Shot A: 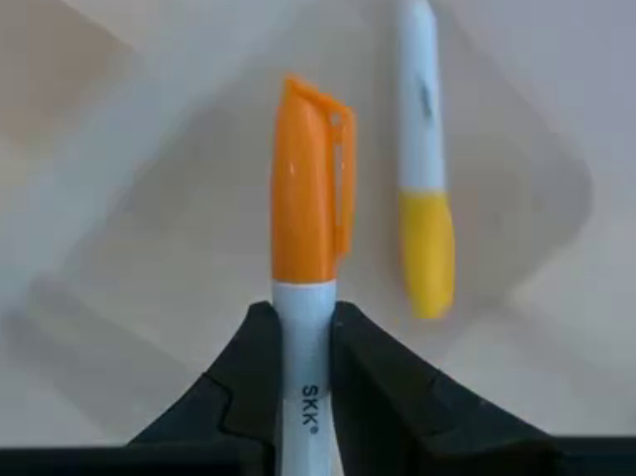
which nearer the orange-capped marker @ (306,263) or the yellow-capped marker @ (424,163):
The orange-capped marker
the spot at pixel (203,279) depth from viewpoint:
16.3 cm
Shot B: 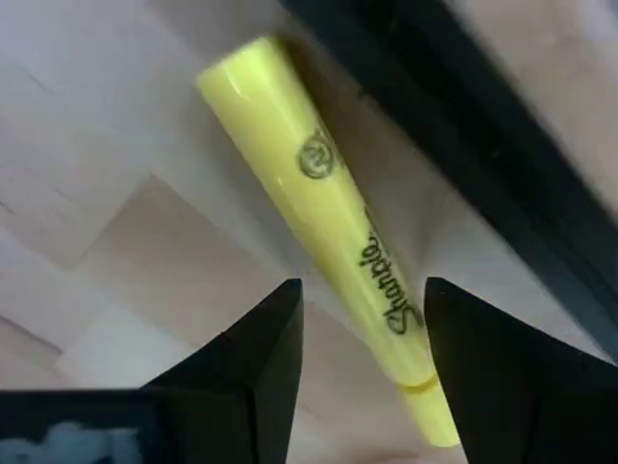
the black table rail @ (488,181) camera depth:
8.8 cm
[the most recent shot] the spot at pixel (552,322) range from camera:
11.8 cm
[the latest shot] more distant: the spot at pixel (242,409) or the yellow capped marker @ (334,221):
The yellow capped marker @ (334,221)
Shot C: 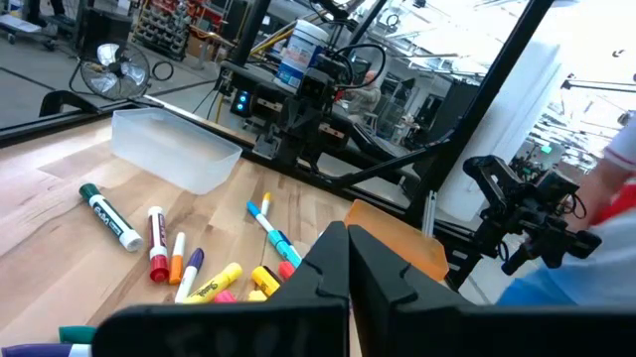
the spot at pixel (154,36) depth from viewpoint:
418.3 cm
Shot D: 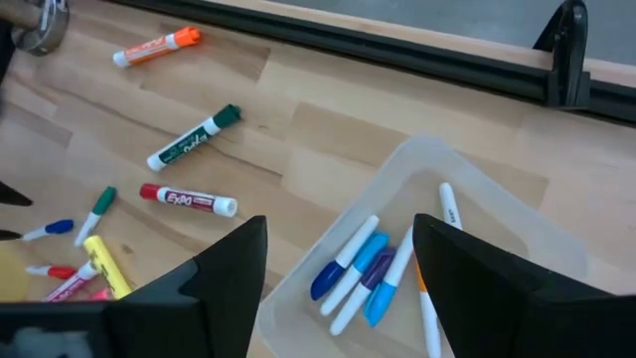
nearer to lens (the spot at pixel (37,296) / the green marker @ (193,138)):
The green marker @ (193,138)
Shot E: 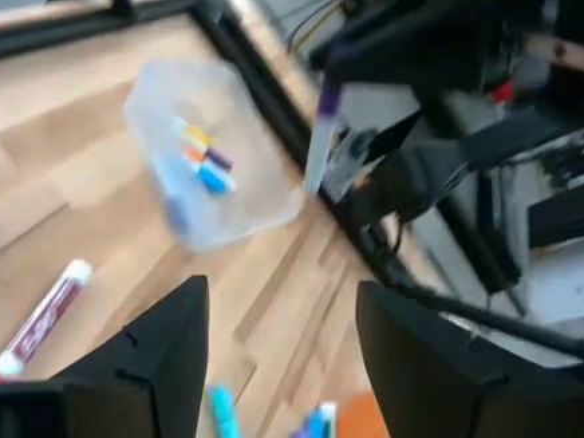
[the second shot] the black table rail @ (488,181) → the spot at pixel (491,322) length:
3.1 cm
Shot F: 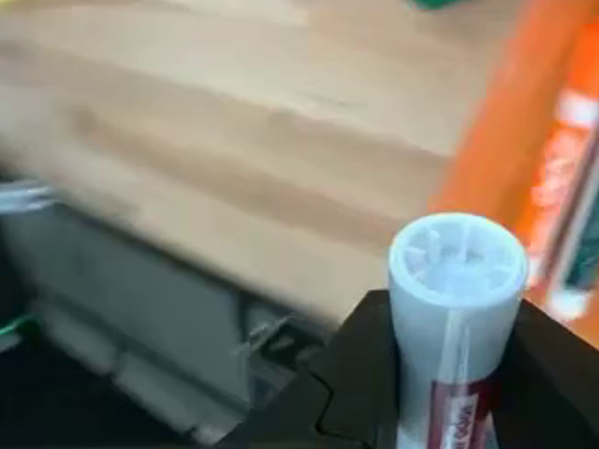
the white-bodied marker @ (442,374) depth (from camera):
8.1 cm
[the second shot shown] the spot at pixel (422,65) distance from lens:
7.8 cm
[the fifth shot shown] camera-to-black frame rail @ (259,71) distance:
62.5 cm
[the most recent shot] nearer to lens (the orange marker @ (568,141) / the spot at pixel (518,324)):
The spot at pixel (518,324)
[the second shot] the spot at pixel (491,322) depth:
7.7 cm
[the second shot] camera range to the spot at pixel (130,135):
10.2 cm
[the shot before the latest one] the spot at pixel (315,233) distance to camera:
59.4 cm
